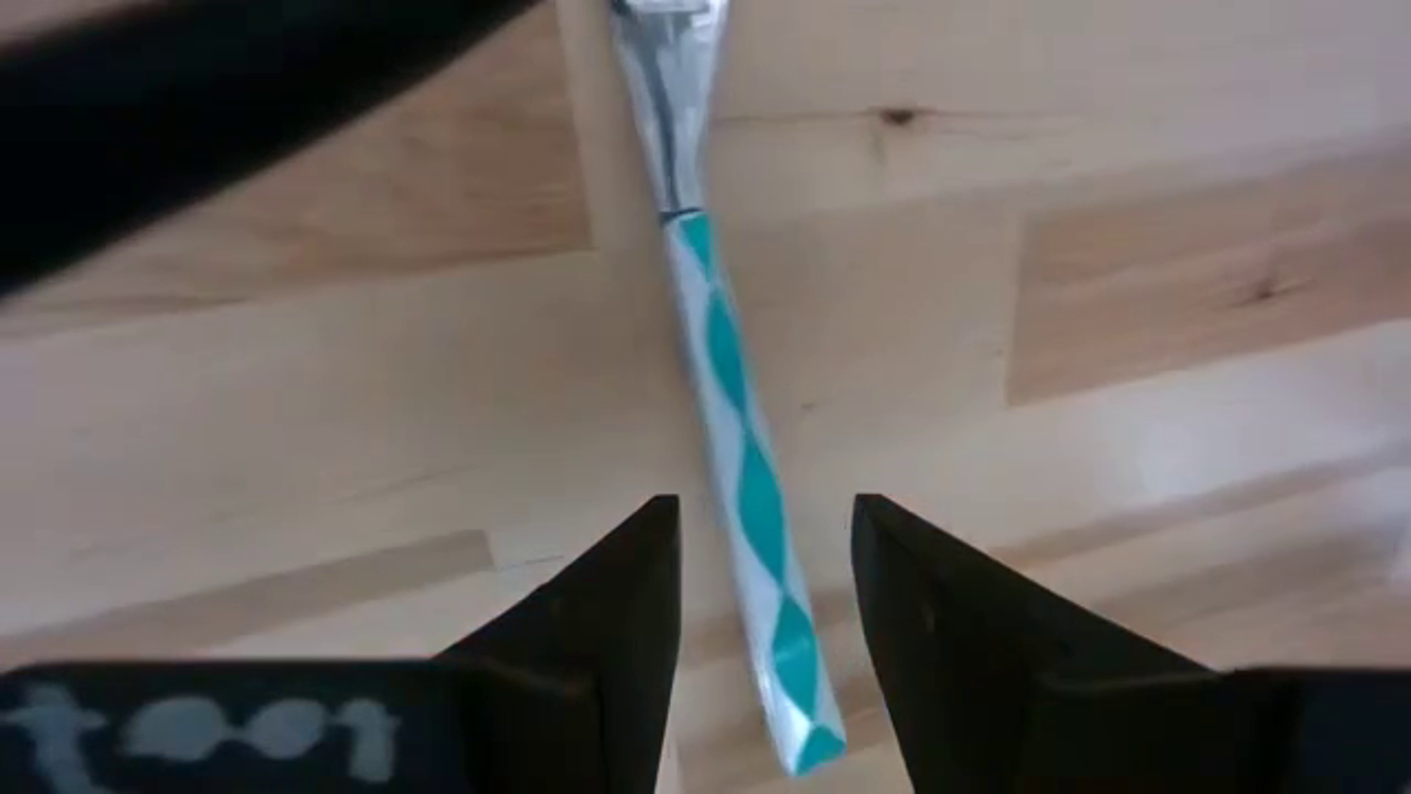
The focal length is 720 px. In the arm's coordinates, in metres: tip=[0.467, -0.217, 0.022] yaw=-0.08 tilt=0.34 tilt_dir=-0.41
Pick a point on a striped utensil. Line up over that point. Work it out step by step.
Striped utensil: pixel (735, 448)
Where the gripper would land: (744, 481)
Error right in the picture ≈ -0.001 m
Error up in the picture ≈ 0.006 m
Picture right, in the arm's axes = (cos(yaw), sin(yaw)) = (cos(-0.08), sin(-0.08)) = (0.997, -0.080)
Picture up, in the arm's axes = (-sin(yaw), cos(yaw)) = (0.080, 0.997)
Move = error right × picture right + error up × picture up = -0.001 × (0.997, -0.080) + 0.006 × (0.080, 0.997) = (-0.001, 0.006) m
Goal = tip + move = (0.467, -0.217) + (-0.001, 0.006) = (0.466, -0.211) m
Distance to move = √((-0.001)² + 0.006²) = 0.006 m
Lined up before the move (within 0.02 m)? 0.006 < 0.02, so yes
